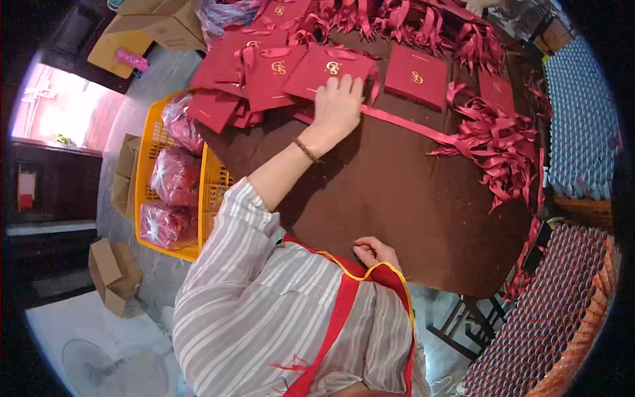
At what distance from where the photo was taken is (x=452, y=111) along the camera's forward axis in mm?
370

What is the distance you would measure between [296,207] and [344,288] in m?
0.245

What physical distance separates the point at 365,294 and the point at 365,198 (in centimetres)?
21.9

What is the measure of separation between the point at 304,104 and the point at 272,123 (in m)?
0.082

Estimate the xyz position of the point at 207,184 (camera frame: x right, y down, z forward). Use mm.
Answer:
(-379, -59, 627)

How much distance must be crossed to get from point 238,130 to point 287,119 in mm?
119

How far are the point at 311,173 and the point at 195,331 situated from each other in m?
0.353

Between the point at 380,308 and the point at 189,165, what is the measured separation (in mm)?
757

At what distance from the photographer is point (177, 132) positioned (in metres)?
0.560

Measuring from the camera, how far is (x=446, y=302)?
0.872 meters

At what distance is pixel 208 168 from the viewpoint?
2.050 feet

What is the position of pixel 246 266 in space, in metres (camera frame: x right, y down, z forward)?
(-0.091, 0.083, 0.238)

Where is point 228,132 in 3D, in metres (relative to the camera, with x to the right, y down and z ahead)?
(-0.214, -0.163, 0.433)

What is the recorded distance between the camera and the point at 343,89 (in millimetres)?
300

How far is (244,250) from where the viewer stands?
24.6 centimetres

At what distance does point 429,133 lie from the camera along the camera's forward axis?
0.381 m

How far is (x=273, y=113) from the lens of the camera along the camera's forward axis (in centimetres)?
41.2

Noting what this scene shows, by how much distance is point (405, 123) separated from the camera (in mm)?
390
